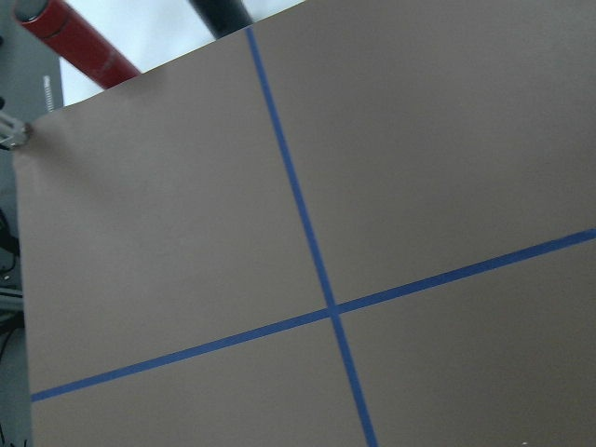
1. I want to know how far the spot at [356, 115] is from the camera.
51 centimeters
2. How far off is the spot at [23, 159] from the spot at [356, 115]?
49 centimeters
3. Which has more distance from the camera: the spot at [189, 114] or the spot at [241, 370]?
the spot at [189, 114]
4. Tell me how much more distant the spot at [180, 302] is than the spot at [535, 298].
10 centimeters
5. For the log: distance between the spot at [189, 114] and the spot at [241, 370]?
34 centimeters
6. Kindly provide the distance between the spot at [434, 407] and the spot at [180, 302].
30 centimeters
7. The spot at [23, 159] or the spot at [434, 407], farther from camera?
the spot at [23, 159]
